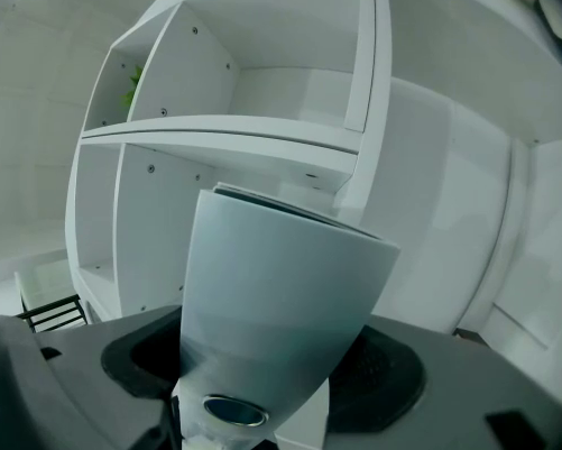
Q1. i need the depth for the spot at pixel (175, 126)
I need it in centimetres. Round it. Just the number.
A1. 15

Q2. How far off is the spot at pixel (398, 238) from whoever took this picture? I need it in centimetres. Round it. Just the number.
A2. 33

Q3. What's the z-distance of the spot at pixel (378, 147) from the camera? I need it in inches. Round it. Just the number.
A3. 4

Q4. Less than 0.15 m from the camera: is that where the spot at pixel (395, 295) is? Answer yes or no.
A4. No.

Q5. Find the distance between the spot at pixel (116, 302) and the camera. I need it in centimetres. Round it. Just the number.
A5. 29

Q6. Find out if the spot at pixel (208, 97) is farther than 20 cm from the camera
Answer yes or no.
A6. Yes.

